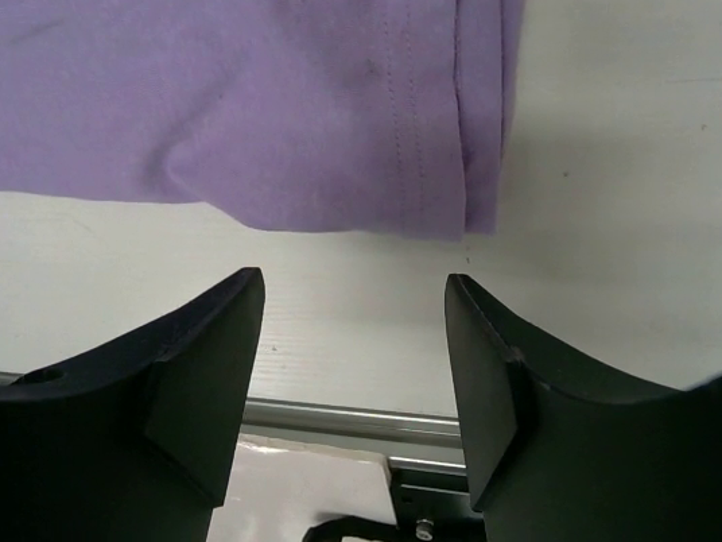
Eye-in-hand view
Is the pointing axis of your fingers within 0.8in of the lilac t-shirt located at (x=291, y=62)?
no
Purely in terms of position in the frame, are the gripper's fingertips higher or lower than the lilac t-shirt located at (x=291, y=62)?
lower
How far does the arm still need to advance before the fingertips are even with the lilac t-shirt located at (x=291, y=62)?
about 6.3cm
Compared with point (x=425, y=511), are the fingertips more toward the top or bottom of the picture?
top
